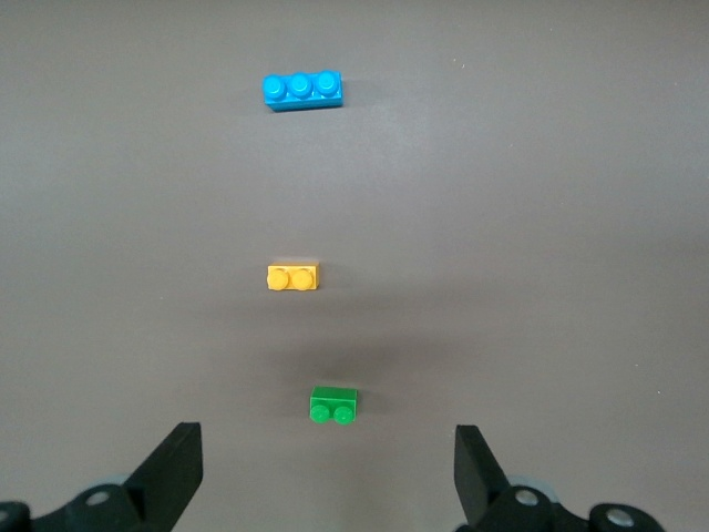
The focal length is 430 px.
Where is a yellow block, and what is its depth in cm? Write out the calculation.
Pixel: (286, 276)
Opposite edges: (267, 277), (318, 277)
Size in the image = 318 − 267 = 51 px
Actual size ≈ 6.5 cm
Distance = focal length × actual size ÷ size in the image = 430 × 6.5 ÷ 51 = 54.8 cm
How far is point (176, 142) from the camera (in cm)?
56.9
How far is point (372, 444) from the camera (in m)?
0.635
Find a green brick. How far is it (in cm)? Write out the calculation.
Pixel: (330, 403)
Opposite edges: (310, 404), (355, 406)
Size in the image = √((355 − 310)² + (406 − 404)²) = 45 px
Actual size ≈ 6.2 cm
Distance = focal length × actual size ÷ size in the image = 430 × 6.2 ÷ 45 = 59.2 cm
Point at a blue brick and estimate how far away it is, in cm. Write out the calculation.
Pixel: (299, 91)
Opposite edges: (264, 93), (341, 87)
Size in the image = √((341 − 264)² + (93 − 87)²) = 77 px
Actual size ≈ 9.4 cm
Distance = focal length × actual size ÷ size in the image = 430 × 9.4 ÷ 77 = 52.5 cm
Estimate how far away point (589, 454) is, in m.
0.632
